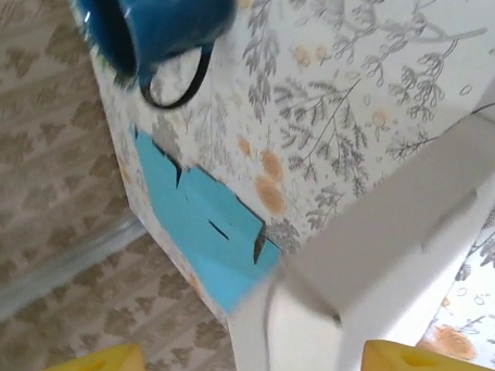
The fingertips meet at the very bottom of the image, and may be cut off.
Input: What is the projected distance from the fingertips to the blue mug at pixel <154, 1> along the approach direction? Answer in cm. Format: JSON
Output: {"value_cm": 21.6}
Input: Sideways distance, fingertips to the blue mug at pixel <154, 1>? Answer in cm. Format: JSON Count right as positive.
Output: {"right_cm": -5.7}
